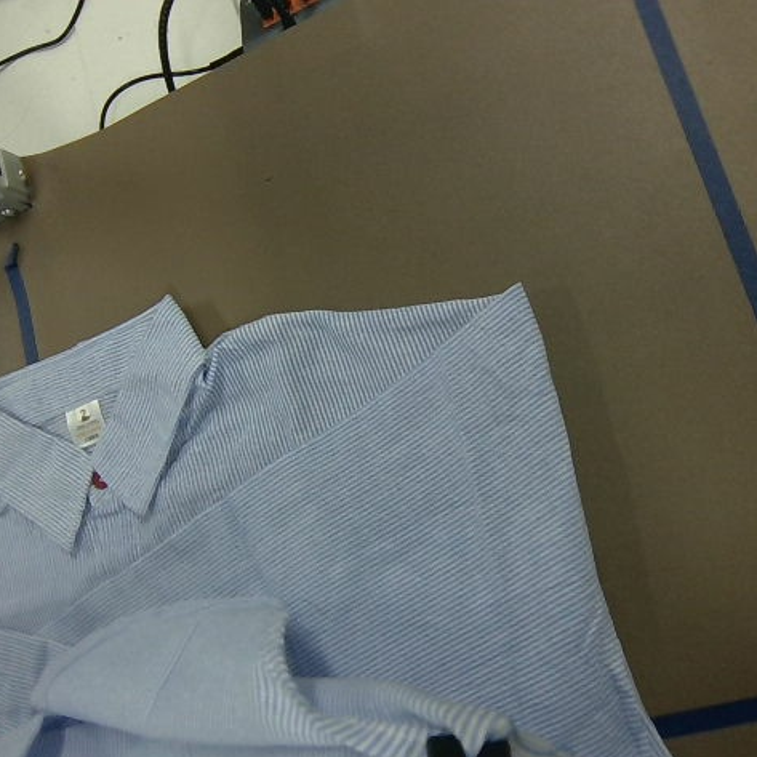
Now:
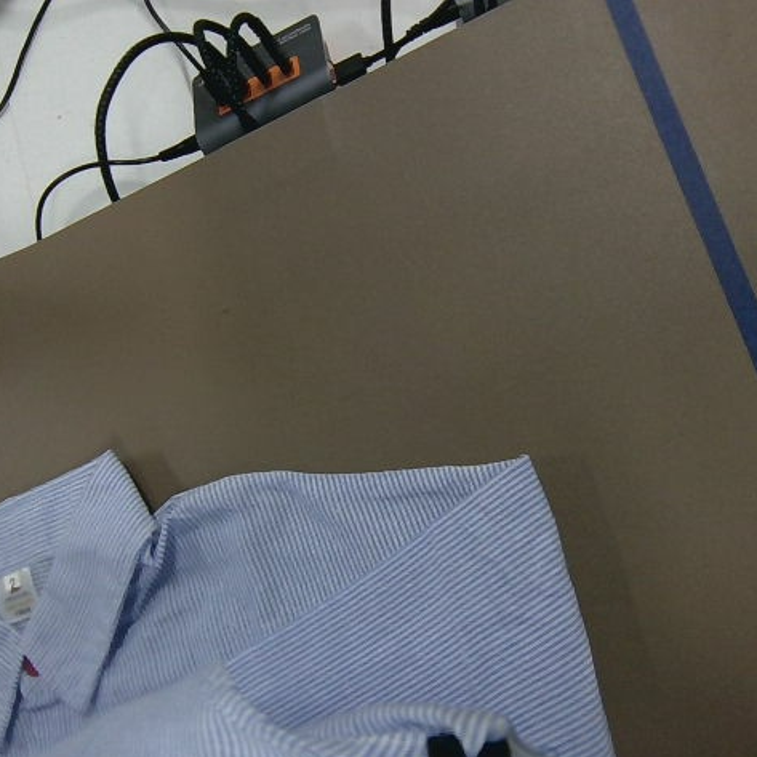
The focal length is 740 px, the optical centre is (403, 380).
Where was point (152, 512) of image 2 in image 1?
[205, 346]
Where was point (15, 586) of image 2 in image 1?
[85, 416]
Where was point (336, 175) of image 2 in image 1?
[366, 59]
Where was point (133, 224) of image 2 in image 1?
[189, 109]
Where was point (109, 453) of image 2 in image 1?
[168, 297]
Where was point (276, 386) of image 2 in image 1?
[310, 240]
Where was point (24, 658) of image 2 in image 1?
[93, 473]
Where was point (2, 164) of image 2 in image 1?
[68, 81]
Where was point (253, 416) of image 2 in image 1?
[291, 266]
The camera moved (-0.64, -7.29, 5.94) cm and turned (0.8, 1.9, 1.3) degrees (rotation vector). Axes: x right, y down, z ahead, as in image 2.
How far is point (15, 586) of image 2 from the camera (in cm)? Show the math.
Same point in image 1: (85, 416)
Lens distortion: small
Without the rotation = (85, 416) rotated by (-0.8, -1.9, -1.3) degrees = (56, 435)
Shift in y = 435 - 586 = -151 px
Pixels from centre = 435 - 380 = 55 px
Depth = (focal length * move down - pixels from centre * move ahead) / shift = (740 * (-7.29) - 55 * 5.94) / (-151) = (-5394.6 - 326.7) / (-151) = -5721.3 / (-151) = 37.9 cm
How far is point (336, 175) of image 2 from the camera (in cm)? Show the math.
Same point in image 1: (366, 59)
Lens distortion: small
Without the rotation = (366, 59) rotated by (-0.8, -1.9, -1.3) degrees = (335, 72)
Shift in y = 72 - 175 = -103 px
Pixels from centre = 72 - 380 = -308 px
Depth = (focal length * move down - pixels from centre * move ahead) / shift = (740 * (-7.29) - (-308) * 5.94) / (-103) = (-5394.6 - (-1829.52)) / (-103) = -3565.08 / (-103) = 34.6 cm
